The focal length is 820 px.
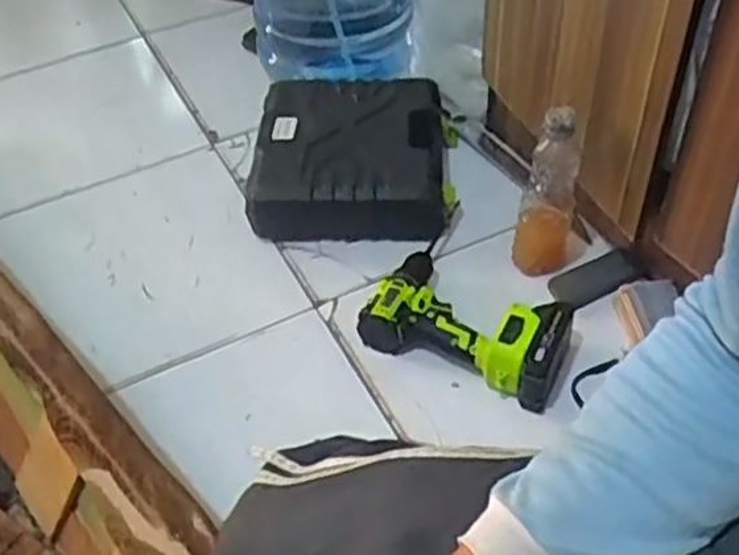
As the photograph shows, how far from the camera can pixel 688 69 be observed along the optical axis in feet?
2.615

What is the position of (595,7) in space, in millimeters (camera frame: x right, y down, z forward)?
(249, -297, 898)

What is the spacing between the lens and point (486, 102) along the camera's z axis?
1271 millimetres

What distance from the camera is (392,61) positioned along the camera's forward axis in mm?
1310

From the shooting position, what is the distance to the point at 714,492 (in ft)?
1.404

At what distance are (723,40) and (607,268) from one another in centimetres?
35.5

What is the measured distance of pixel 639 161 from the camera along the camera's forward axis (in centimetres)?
89.6

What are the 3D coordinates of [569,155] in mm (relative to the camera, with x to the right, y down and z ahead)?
(230, -141, 940)

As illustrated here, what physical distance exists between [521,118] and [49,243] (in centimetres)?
64.9

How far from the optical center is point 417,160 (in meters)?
1.130

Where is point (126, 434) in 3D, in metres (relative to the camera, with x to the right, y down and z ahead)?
(-0.218, 0.140, 0.733)

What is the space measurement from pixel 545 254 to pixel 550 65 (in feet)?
0.766

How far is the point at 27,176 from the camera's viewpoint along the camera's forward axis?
1311mm

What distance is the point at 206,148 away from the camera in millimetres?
1232

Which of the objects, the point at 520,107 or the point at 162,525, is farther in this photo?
the point at 520,107

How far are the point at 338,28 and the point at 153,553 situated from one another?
91.1 cm

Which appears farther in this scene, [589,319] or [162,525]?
[589,319]

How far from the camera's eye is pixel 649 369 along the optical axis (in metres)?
0.458

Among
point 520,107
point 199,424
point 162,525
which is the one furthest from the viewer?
point 520,107

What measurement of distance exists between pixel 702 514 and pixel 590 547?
6.4 cm

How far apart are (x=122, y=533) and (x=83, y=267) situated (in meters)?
0.472

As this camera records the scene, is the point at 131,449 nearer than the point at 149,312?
Yes

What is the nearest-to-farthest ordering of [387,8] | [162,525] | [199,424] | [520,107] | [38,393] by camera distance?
1. [162,525]
2. [38,393]
3. [199,424]
4. [520,107]
5. [387,8]
